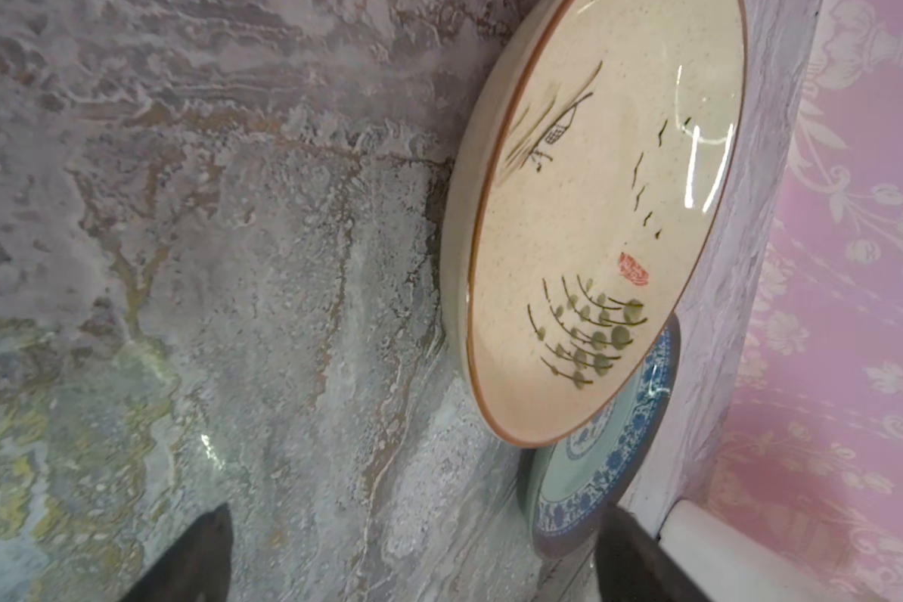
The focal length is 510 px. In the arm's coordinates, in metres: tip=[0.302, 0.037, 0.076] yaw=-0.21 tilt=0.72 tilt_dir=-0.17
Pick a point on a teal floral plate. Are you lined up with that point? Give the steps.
Teal floral plate: at (583, 471)
Where the gripper would land if it went straight down: (250, 361)
Offset right in the image ≈ 0.196 m
Offset up in the image ≈ -0.173 m
Image right, in the arm's axes = (cos(yaw), sin(yaw)) = (cos(-0.21), sin(-0.21)) = (0.978, -0.208)
Image up, in the arm's axes = (-sin(yaw), cos(yaw)) = (0.208, 0.978)
Move = offset right × image right + offset up × image up = 0.196 × (0.978, -0.208) + (-0.173) × (0.208, 0.978) = (0.156, -0.210) m
New position = tip + move = (0.302, 0.037) + (0.156, -0.210) = (0.458, -0.173) m
Distance to move = √(0.156² + (-0.210)²) = 0.262 m
Lined up (within 0.02 m)? 0.262 ≥ 0.02, so no
